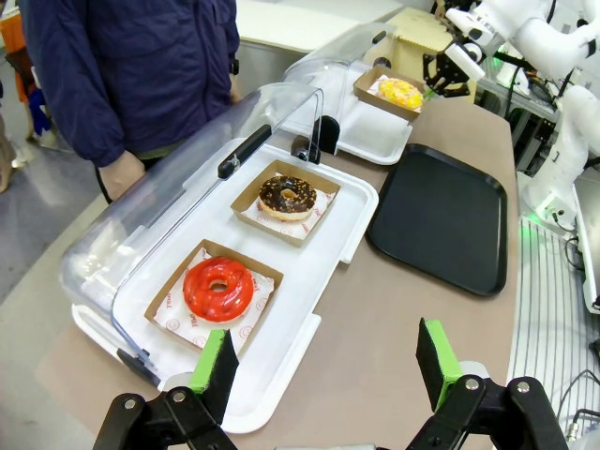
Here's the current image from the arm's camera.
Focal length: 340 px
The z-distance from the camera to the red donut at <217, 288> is 43.4 centimeters.
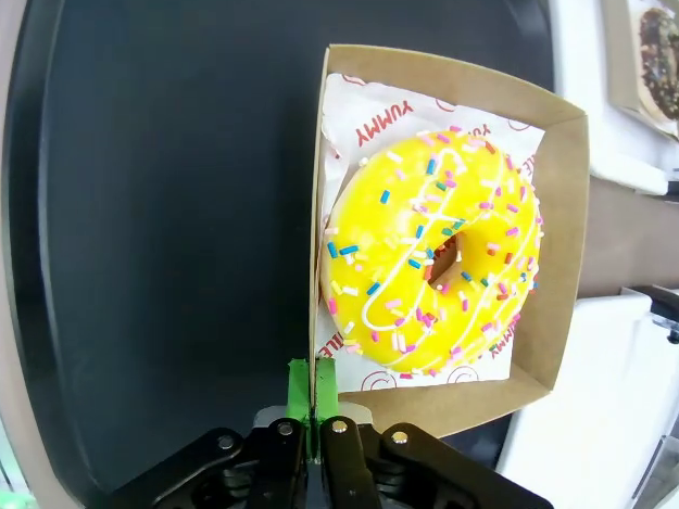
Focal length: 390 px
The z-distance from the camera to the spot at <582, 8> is 19.4 centimeters.
